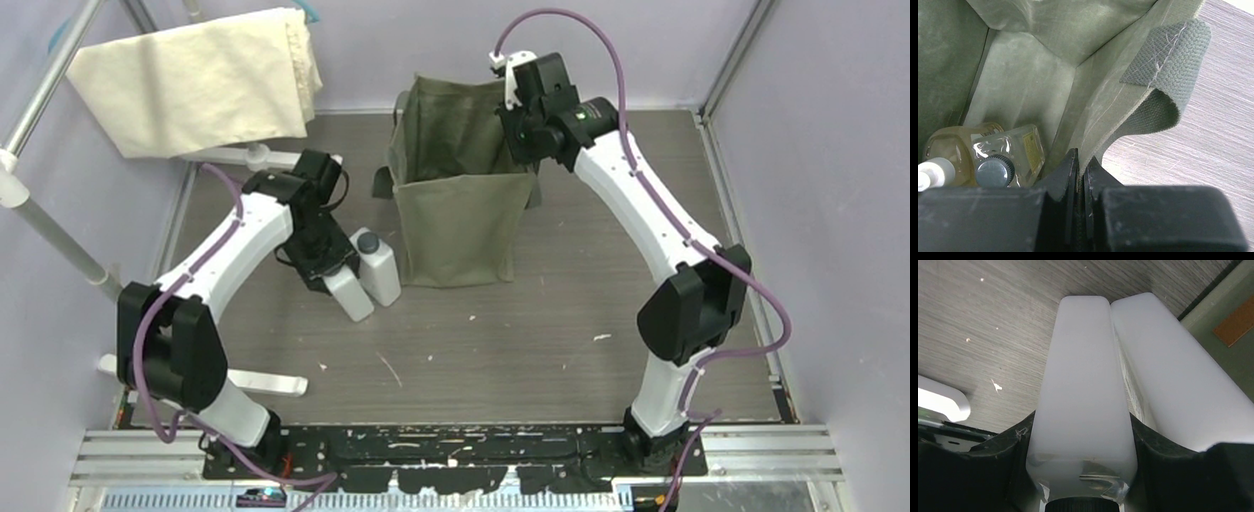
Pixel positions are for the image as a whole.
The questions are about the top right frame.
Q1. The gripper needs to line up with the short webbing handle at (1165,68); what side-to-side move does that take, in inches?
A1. right: 1.6in

